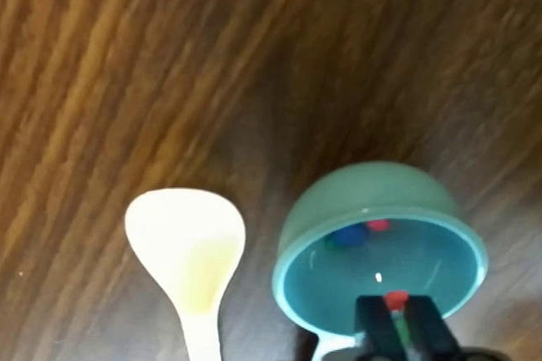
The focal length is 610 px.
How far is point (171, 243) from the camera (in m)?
0.201
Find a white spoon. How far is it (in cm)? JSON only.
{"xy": [185, 228], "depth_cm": 19.7}
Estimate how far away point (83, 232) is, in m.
0.204
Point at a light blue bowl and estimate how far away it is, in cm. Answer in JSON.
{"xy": [422, 257], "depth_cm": 19.1}
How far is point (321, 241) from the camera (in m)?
0.190
